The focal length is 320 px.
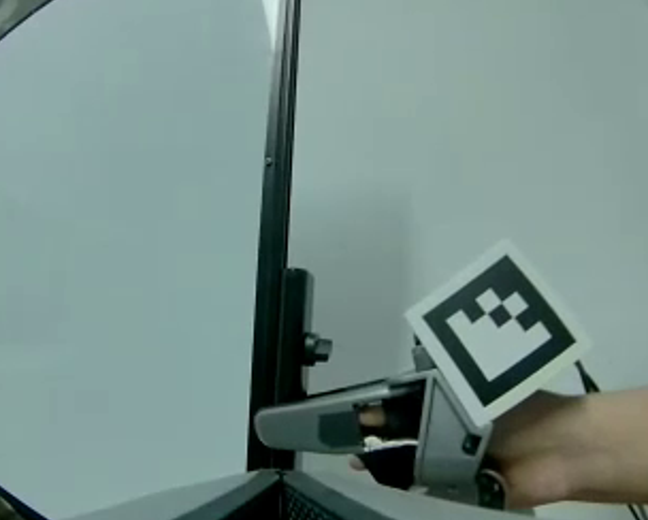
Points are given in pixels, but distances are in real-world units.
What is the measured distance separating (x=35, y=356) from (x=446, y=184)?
2.522 ft

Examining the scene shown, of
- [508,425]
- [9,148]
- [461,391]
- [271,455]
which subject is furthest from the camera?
[9,148]

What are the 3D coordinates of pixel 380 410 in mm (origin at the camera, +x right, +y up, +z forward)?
(35, -87, 176)

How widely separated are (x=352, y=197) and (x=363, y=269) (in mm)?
168

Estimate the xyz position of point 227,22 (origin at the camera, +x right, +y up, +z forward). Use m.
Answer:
(-0.093, 0.254, 0.300)

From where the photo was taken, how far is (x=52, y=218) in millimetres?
298

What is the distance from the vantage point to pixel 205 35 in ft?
0.989

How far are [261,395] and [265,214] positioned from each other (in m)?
0.135

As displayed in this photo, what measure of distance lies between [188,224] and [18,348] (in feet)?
0.934

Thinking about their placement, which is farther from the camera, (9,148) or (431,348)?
(9,148)

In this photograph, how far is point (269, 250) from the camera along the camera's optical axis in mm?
235

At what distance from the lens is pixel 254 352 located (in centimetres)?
22.0

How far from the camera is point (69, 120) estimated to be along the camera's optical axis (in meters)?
0.325

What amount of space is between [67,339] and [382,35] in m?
0.984

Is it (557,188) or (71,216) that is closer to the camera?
(71,216)

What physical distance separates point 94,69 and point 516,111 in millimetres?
807

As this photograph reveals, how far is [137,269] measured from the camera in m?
0.257

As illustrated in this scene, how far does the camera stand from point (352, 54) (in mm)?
824

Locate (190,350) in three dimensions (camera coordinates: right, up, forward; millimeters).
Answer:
(-105, -70, 232)

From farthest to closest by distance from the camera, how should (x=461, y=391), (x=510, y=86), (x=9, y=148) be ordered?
(x=510, y=86), (x=9, y=148), (x=461, y=391)

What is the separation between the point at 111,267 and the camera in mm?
265

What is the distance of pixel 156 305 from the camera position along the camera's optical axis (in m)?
0.246
